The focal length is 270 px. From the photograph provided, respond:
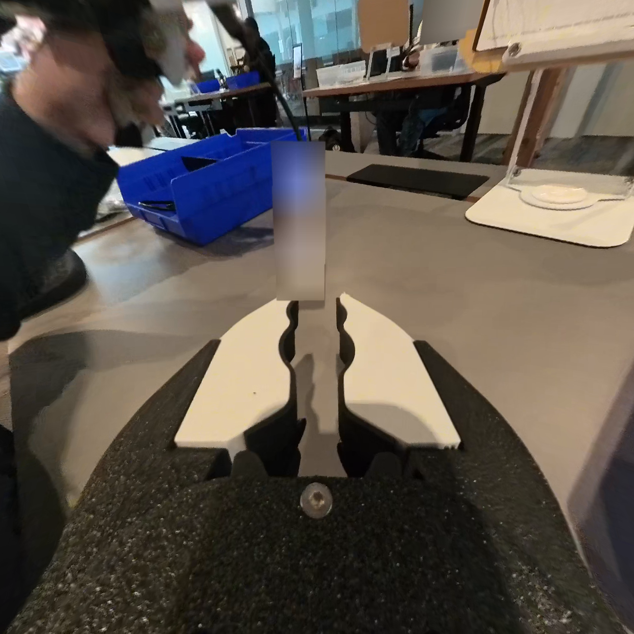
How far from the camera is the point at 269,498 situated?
0.160ft

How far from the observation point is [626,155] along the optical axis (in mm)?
2149

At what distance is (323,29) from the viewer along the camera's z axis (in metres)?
3.743

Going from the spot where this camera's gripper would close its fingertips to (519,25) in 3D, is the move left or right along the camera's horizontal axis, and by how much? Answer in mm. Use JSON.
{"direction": "right", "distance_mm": 228}

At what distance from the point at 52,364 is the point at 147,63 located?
0.290 m

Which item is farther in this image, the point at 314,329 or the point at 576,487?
the point at 314,329

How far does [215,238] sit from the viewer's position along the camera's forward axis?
1.433 ft

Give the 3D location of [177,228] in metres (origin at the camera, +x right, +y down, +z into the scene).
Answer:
(-0.208, -0.132, 0.397)

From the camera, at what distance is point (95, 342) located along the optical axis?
29.2 cm

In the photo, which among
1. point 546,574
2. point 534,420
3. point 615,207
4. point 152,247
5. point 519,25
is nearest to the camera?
point 546,574

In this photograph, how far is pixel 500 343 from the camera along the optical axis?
220 millimetres

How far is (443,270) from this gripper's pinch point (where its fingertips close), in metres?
0.215

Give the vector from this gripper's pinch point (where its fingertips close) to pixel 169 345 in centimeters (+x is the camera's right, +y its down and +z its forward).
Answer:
(-15.1, 4.0, 13.0)

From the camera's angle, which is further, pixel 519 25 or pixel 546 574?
pixel 519 25

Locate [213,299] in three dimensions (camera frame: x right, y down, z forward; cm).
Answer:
(-12.5, -2.1, 32.0)

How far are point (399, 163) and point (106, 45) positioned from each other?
0.554 meters

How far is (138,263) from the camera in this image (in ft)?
1.365

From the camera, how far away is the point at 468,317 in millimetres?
245

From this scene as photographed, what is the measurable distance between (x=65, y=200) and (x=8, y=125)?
0.183 feet

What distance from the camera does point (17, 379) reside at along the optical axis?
0.880ft

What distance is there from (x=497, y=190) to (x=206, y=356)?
509mm

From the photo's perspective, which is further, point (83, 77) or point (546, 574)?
point (83, 77)

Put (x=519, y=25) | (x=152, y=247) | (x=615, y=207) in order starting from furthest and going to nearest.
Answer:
(x=152, y=247) > (x=615, y=207) > (x=519, y=25)

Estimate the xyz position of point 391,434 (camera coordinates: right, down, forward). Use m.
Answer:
(0.018, 0.028, 0.064)

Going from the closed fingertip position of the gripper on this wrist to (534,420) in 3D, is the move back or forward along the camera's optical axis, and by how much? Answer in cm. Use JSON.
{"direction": "forward", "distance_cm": 3.1}

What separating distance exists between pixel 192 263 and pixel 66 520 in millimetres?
307

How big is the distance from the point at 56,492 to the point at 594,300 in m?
0.453
